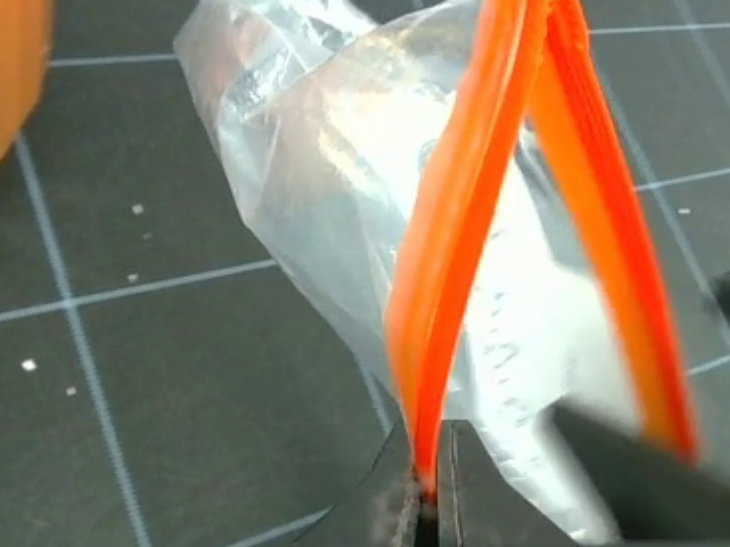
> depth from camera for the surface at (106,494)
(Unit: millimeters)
The surface at (106,494) sits about 282mm away.
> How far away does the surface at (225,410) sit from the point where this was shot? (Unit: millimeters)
Roughly 309mm.
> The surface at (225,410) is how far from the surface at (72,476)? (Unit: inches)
Somewhere around 2in.
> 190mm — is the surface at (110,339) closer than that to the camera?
nope
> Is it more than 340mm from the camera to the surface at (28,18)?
nope
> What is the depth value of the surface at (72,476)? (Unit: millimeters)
281mm.
